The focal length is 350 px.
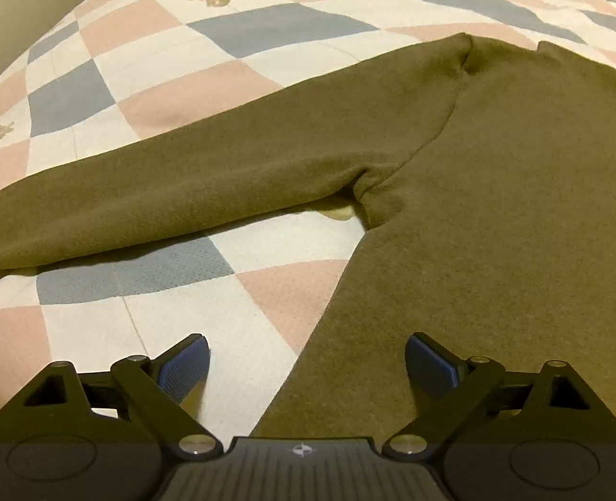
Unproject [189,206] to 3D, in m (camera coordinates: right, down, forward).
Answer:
(-0.064, -0.024, 0.186)

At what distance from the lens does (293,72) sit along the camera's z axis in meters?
0.272

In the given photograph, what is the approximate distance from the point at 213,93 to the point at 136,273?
172 mm

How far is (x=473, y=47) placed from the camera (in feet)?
0.774

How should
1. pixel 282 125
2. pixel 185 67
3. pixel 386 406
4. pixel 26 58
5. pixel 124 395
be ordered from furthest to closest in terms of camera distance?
1. pixel 26 58
2. pixel 185 67
3. pixel 282 125
4. pixel 386 406
5. pixel 124 395

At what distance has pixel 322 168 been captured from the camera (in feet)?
0.626

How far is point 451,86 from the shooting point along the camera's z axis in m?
0.228

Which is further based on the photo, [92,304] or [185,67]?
[185,67]

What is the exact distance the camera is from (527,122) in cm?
20.6

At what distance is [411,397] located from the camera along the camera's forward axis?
4.77 inches

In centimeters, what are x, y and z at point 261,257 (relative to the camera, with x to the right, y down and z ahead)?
(-2.4, 0.4, 18.3)

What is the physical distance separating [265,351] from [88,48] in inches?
18.93

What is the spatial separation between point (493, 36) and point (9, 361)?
50.3 centimetres

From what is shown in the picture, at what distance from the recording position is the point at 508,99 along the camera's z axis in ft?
0.718

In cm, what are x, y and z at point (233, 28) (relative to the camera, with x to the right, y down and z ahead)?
(-7.8, -23.8, 32.2)

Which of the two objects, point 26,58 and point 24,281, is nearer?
point 24,281

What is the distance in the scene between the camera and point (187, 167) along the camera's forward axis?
0.208 meters

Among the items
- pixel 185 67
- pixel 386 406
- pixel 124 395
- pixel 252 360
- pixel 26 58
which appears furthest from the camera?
pixel 26 58

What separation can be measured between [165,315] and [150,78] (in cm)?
26.2

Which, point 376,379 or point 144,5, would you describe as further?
point 144,5

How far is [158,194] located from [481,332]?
0.606ft

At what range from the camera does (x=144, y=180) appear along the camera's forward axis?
0.207m

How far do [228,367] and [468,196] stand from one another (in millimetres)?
150
